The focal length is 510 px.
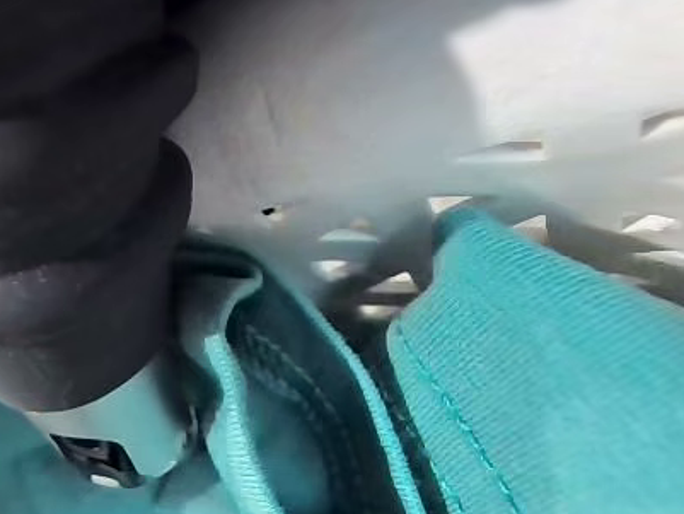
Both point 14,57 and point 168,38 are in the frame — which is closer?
point 14,57

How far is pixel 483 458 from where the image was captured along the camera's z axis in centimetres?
8.1

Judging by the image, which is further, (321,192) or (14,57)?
(321,192)

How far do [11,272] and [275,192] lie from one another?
4.4 centimetres

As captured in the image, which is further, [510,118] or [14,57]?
[510,118]

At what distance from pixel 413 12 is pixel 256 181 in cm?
3.6

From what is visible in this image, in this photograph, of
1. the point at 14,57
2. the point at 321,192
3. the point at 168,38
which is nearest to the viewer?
the point at 14,57

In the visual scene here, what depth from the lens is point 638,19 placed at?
8.5 centimetres

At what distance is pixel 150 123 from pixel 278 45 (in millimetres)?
29

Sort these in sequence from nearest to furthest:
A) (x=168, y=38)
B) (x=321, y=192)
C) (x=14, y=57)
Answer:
(x=14, y=57), (x=168, y=38), (x=321, y=192)

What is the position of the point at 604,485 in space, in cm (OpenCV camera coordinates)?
(3.7, 3.3, 8.4)

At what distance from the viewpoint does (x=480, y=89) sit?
0.084 metres

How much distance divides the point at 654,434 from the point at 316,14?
8.0 centimetres

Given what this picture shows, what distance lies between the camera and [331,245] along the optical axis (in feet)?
0.311

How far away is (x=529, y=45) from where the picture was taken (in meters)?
0.085

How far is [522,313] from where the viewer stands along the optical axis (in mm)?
82

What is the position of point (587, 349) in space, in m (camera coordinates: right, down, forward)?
(0.035, 0.013, 0.083)

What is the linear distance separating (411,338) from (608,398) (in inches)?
1.15

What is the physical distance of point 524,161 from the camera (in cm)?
8.6

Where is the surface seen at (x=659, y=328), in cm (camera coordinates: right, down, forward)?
(4.6, 1.0, 8.6)

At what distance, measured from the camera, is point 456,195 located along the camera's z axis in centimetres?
8.7

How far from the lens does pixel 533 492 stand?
8.2 centimetres

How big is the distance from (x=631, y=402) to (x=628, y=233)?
0.027 meters
